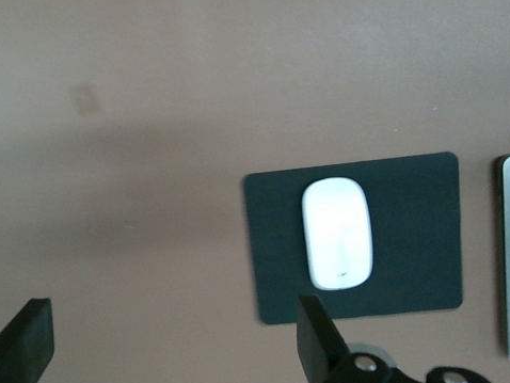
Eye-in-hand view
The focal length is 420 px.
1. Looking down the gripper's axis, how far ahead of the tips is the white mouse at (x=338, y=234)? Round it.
9 inches
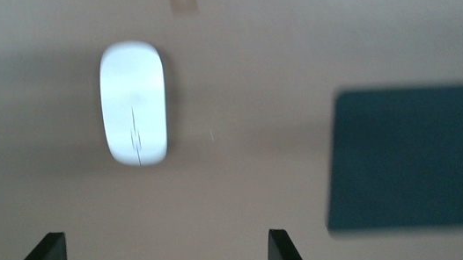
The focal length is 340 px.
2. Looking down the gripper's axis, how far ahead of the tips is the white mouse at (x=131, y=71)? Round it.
6 inches
